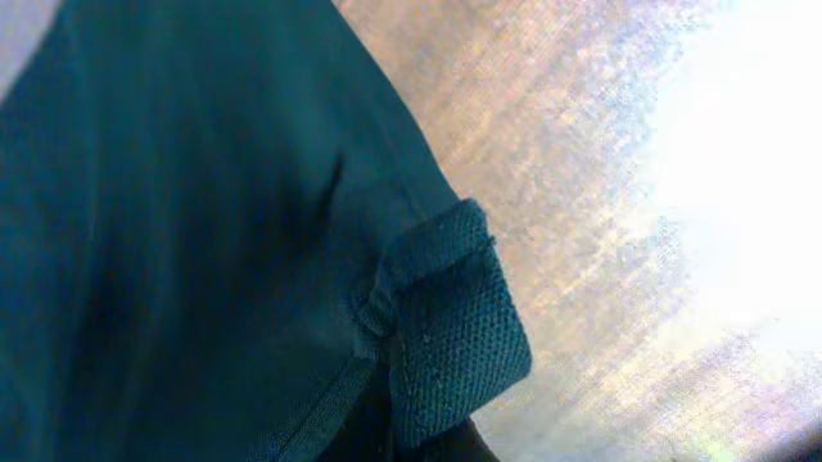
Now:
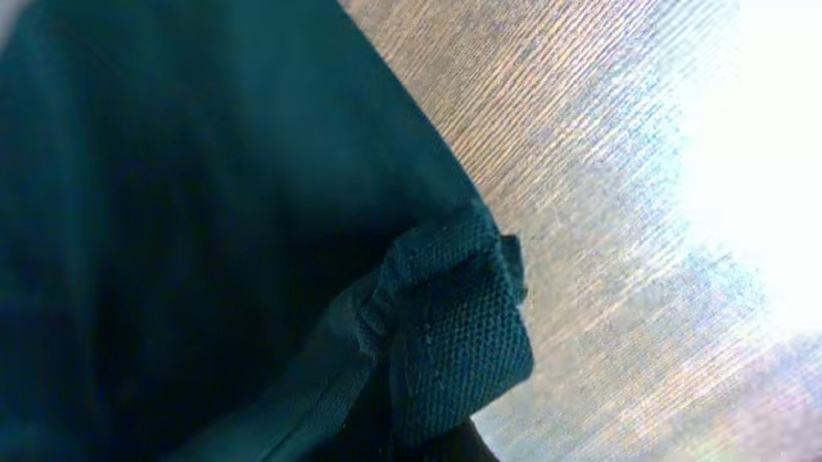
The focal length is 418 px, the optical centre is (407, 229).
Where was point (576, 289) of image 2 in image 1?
[553, 252]
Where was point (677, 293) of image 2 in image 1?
[650, 254]
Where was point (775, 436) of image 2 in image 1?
[758, 404]
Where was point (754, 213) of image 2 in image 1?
[719, 172]
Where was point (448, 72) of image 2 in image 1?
[431, 52]
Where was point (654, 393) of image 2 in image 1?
[634, 358]
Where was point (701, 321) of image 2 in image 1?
[676, 282]
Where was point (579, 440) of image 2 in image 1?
[564, 409]
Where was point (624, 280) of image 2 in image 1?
[598, 242]
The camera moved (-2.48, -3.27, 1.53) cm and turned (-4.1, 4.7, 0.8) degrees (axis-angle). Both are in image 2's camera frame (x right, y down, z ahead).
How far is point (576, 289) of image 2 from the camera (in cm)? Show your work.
Match in image 1: (553, 252)
Lens distortion: small
Corrected for the turn = (553, 252) rotated by (4.1, -4.7, -0.8) degrees = (515, 220)
Shift in y = 220 - 289 = -69 px
Pixels from centre = 220 - 229 = -9 px
Depth = (focal length · move down - pixels from centre · move ahead) / shift = (418 · (-3.27) - (-9) · 1.53) / (-69) = (-1366.86 - (-13.77)) / (-69) = -1353.09 / (-69) = 19.6 cm
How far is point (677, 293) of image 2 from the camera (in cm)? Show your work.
Match in image 1: (650, 254)
Lens distortion: small
Corrected for the turn = (650, 254) rotated by (4.1, -4.7, -0.8) degrees = (606, 221)
Shift in y = 221 - 293 = -72 px
Pixels from centre = 221 - 229 = -8 px
Depth = (focal length · move down - pixels from centre · move ahead) / shift = (418 · (-3.27) - (-8) · 1.53) / (-72) = (-1366.86 - (-12.24)) / (-72) = -1354.62 / (-72) = 18.8 cm
